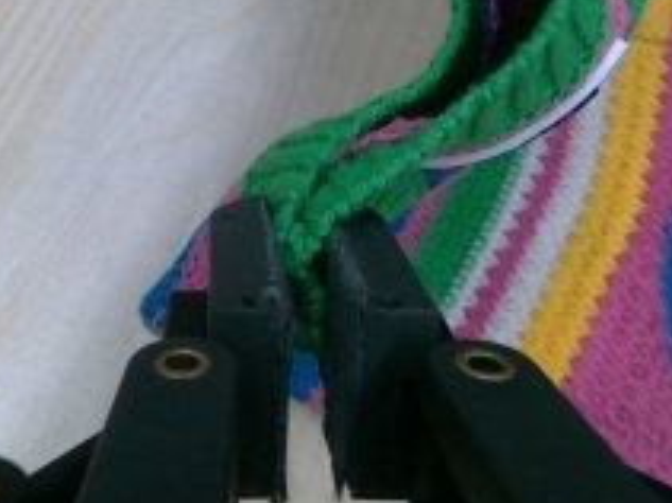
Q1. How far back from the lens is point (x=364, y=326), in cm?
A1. 8 cm

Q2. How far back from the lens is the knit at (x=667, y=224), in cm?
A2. 20 cm

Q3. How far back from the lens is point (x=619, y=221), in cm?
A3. 20 cm

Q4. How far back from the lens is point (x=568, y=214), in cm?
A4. 19 cm

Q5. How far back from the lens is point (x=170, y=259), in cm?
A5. 19 cm

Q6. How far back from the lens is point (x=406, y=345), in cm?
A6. 8 cm

